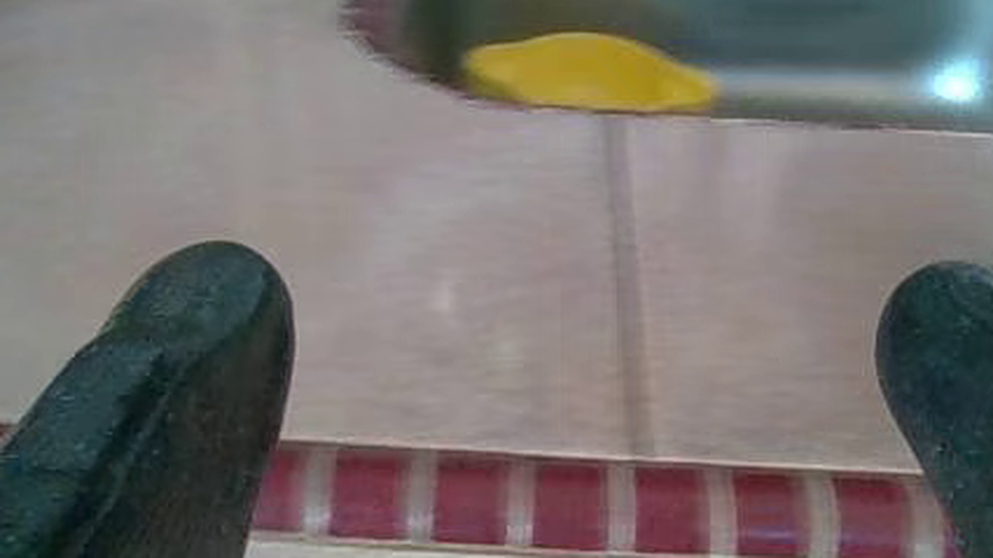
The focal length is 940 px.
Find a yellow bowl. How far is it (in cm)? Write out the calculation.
Position in the image: (573, 68)
Edges: (463, 64), (710, 77)
Apparent size = √((710 - 463)² + (77 - 64)²) = 247 px
Actual size ≈ 14.7 cm
Distance from the camera = focal length · actual size / apparent size = 940 · 14.7 / 247 = 55.9 cm
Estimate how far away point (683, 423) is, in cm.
19.4
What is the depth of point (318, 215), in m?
0.248
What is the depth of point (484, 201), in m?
0.256
